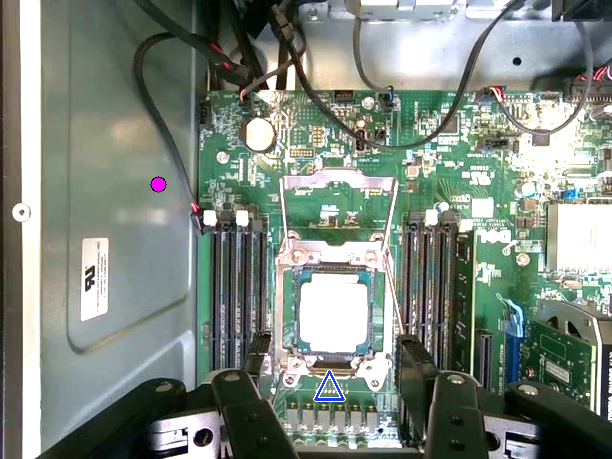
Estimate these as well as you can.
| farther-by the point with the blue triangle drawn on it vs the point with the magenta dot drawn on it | 0.052 metres |
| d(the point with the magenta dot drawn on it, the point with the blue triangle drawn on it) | 0.165 metres |
